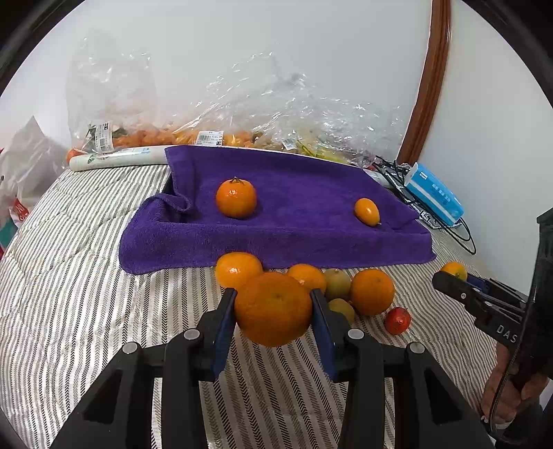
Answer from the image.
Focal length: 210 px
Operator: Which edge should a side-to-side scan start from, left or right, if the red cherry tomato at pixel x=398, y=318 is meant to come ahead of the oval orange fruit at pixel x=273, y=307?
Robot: Right.
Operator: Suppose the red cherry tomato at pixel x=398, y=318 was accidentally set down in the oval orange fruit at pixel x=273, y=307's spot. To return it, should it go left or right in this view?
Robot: Right.
